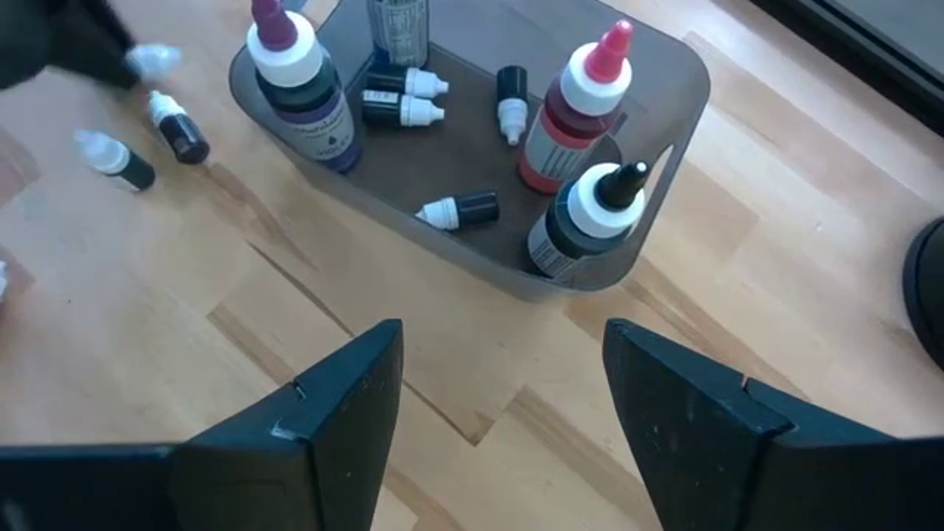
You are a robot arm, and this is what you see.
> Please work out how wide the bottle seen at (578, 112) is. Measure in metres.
The bottle seen at (578, 112): about 0.033 m.
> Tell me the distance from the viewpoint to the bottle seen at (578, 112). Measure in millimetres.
Looks like 211 mm.
